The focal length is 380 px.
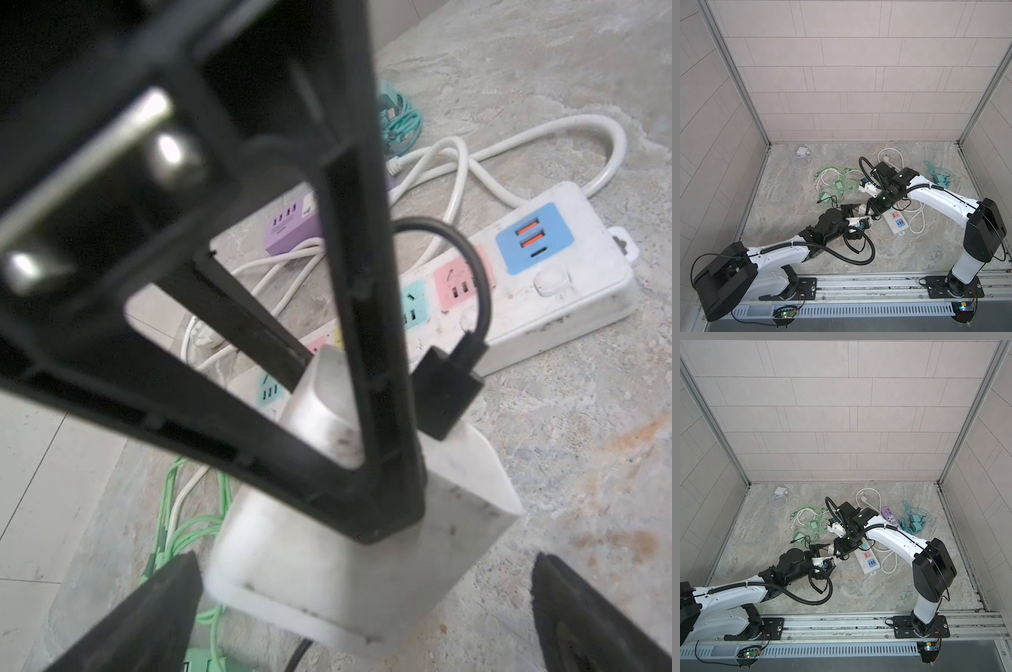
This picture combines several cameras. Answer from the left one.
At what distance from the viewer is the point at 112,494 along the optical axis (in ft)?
1.592

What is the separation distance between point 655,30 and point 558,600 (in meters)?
0.349

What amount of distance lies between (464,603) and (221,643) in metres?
0.187

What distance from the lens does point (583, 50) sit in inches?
11.33

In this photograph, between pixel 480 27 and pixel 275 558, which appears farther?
pixel 480 27

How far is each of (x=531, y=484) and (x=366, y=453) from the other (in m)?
0.153

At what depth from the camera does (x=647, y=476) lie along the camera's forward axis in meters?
0.148

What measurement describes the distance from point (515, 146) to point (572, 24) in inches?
4.73

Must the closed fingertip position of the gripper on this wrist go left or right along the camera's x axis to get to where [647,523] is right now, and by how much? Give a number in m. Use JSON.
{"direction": "right", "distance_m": 0.121}

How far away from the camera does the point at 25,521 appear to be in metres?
0.484

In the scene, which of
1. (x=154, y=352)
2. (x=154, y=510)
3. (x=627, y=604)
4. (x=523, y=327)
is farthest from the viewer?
(x=154, y=510)

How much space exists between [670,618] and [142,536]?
16.85 inches

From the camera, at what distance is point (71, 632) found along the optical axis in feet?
1.316

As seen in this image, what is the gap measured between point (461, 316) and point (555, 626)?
15.5 centimetres

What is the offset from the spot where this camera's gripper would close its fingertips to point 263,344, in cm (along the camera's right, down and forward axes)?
(-2.5, -5.3, 1.1)

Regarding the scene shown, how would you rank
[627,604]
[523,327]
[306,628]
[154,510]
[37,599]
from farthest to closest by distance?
[37,599] > [154,510] > [523,327] > [627,604] > [306,628]

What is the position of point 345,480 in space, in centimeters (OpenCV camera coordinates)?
(0.2, 2.5, 6.8)

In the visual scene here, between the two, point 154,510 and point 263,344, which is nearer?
point 263,344

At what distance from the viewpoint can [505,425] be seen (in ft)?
0.650

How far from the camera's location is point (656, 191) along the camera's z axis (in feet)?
0.661

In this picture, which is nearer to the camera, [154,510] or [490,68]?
[490,68]

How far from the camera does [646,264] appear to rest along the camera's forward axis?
0.615 feet

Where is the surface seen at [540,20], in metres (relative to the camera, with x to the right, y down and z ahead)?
(0.186, -0.266, 0.341)

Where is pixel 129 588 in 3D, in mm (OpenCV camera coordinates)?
(-197, 228, 367)

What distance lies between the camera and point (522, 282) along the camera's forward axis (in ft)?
0.649

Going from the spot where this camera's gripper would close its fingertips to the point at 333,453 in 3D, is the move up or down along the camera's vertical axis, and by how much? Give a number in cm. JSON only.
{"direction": "up", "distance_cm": 3.5}

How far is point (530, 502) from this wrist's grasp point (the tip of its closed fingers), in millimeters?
122
